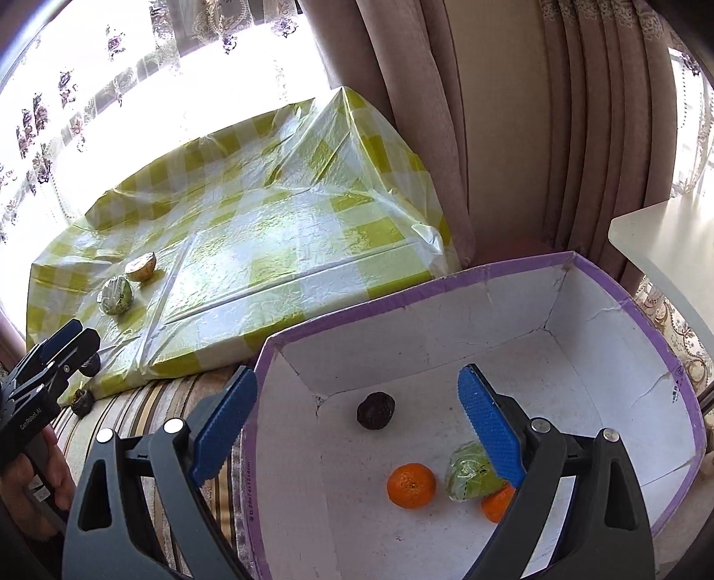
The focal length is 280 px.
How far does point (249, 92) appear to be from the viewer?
0.53 meters

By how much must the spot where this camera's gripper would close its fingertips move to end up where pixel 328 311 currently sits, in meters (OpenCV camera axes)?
(-0.027, -0.023, 0.100)

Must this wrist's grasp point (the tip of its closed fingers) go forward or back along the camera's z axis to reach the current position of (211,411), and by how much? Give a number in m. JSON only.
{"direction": "back", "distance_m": 0.053}

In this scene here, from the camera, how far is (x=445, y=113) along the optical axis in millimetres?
375

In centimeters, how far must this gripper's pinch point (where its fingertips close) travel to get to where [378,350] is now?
12.4

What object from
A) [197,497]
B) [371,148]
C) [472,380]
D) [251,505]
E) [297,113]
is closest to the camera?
[197,497]

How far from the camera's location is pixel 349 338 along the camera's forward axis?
0.23 m

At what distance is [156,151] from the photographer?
53.5 centimetres

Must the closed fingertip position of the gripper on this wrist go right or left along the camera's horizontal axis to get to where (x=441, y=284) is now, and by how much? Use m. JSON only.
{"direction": "right", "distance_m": 0.066}

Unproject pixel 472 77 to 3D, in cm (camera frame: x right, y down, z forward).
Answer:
(23.9, -46.2, 40.6)

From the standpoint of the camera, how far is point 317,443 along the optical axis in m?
0.25

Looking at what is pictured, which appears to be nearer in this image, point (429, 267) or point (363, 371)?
point (429, 267)

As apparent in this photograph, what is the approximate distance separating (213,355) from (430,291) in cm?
20.2

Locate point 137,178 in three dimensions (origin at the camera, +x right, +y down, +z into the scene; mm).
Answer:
(-632, -334, 534)

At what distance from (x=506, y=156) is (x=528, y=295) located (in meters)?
0.50

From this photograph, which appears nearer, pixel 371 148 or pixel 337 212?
pixel 371 148

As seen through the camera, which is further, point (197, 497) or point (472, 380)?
point (472, 380)

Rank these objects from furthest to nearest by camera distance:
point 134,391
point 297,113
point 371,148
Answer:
point 297,113
point 371,148
point 134,391

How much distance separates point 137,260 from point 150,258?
3.4 centimetres

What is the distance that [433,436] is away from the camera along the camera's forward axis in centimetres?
23.2

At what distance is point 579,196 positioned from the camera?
1.631ft

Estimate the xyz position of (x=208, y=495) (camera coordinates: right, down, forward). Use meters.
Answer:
(-0.103, 0.136, 0.128)

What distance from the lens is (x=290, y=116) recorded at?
1.910ft

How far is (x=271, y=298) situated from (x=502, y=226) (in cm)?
67.5

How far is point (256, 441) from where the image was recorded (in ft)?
0.52

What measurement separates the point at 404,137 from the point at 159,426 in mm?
486

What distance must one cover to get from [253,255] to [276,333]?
15.0 cm
